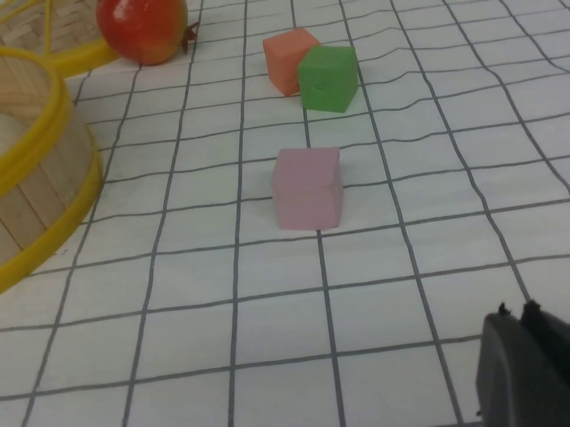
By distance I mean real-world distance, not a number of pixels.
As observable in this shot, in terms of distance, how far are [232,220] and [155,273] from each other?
57 millimetres

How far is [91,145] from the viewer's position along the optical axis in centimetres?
38.5

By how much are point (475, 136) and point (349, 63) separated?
107 millimetres

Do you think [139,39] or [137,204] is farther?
[139,39]

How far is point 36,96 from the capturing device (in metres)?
0.417

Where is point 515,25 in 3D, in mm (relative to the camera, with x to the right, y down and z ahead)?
(196, -160, 456)

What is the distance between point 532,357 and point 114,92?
458mm

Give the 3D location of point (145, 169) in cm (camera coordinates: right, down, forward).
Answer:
(-10.0, -3.2, 39.1)

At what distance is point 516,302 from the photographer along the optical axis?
0.857 feet

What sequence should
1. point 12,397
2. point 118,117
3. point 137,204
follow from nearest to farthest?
1. point 12,397
2. point 137,204
3. point 118,117

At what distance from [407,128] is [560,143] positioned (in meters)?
0.098

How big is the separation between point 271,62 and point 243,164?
0.345 ft

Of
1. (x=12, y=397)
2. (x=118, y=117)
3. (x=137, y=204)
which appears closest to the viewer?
(x=12, y=397)

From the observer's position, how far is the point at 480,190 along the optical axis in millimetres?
322

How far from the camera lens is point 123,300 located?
30.2cm

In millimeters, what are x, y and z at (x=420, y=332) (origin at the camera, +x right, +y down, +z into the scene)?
(65, 57, 255)

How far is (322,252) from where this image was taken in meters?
0.305

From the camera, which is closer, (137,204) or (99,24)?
(137,204)

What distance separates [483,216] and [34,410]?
25.4 centimetres

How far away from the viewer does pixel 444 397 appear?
0.744 ft

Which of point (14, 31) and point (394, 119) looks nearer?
point (394, 119)

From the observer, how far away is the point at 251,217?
1.102 feet

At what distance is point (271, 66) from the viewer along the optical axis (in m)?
0.438
